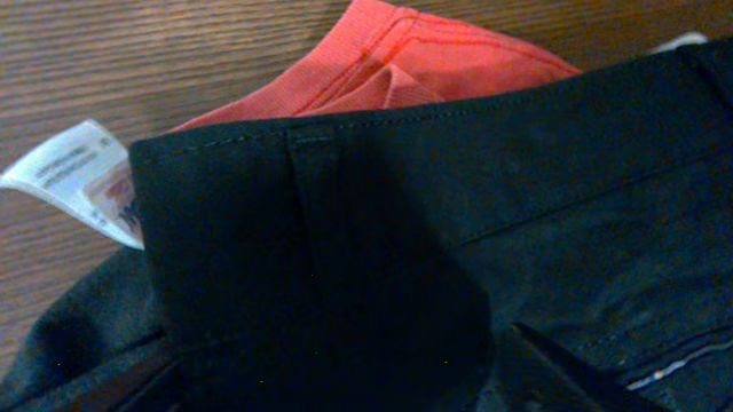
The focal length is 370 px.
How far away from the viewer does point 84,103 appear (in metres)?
0.117

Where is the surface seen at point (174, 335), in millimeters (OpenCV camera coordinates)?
(-43, 29, 83)

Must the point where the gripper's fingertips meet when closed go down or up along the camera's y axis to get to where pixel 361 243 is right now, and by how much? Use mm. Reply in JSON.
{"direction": "up", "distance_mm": 25}

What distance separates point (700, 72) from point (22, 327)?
0.238 meters

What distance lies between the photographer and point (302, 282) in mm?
92

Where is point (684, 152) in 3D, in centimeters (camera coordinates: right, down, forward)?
(11.3, -1.8, 12.9)

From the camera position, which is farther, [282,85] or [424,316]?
[282,85]

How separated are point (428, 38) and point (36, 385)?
15.5 cm

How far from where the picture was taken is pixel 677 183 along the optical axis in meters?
0.126

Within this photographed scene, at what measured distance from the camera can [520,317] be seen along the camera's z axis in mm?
106

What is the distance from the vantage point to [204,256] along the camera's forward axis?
0.285 feet

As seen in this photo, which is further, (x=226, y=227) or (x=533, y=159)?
(x=533, y=159)

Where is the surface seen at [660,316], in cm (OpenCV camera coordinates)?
(9.4, 3.5, 11.7)

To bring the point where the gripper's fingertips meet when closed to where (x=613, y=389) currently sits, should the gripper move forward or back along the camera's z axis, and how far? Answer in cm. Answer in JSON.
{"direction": "back", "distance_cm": 3.5}

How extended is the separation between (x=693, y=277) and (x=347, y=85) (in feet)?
0.428

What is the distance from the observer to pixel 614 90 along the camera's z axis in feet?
0.429

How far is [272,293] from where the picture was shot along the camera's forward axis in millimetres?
90

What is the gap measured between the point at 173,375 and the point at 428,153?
82 millimetres

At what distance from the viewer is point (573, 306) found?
0.366 feet

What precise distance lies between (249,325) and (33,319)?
0.222ft

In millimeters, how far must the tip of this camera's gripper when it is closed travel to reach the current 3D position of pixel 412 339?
14

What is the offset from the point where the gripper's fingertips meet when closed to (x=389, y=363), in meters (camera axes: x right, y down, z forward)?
(0.007, 0.006, 0.001)

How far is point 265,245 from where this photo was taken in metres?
0.091

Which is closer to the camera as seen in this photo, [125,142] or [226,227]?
[226,227]

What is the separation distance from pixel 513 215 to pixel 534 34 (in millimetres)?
106
